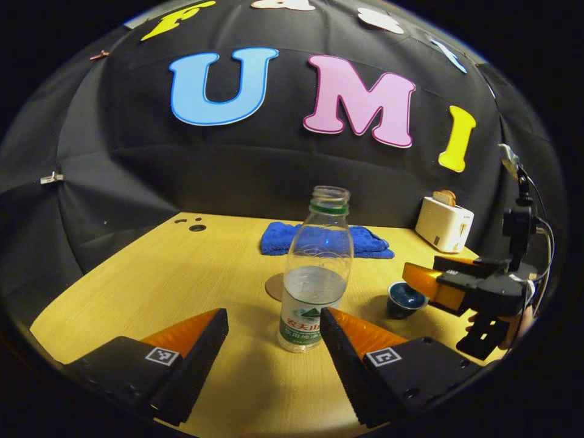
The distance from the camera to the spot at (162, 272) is thirty-one centimetres.
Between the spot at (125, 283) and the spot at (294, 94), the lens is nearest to the spot at (125, 283).
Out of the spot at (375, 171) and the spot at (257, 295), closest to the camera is the spot at (257, 295).
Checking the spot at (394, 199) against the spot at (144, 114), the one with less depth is the spot at (144, 114).
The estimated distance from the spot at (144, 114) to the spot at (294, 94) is forty-six centimetres.
